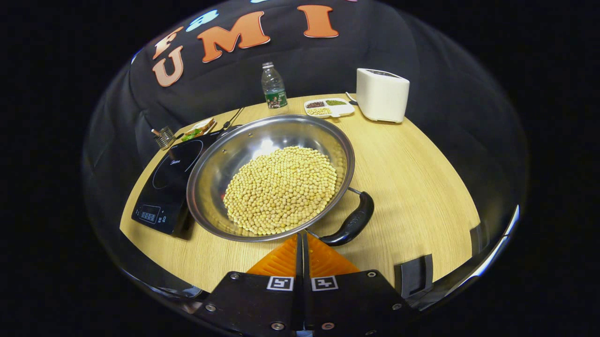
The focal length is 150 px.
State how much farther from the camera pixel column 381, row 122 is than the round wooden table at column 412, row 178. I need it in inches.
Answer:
5.6 inches
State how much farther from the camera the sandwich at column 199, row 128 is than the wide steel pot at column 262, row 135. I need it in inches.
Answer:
5.5 inches
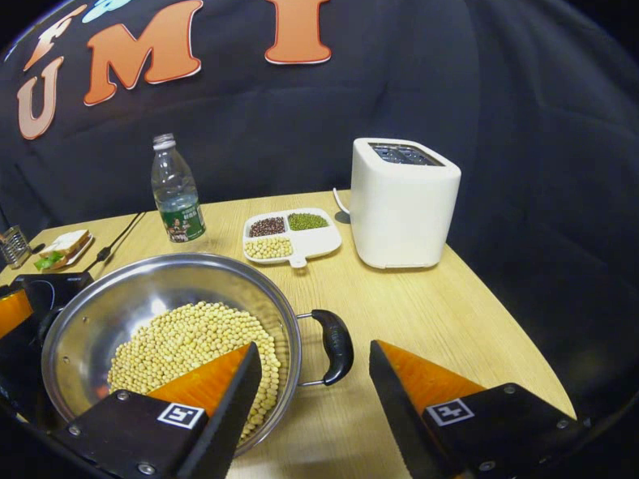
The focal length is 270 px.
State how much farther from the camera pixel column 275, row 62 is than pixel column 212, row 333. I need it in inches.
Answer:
8.9 inches
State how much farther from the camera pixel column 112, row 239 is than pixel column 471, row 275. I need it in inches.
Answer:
4.1 inches
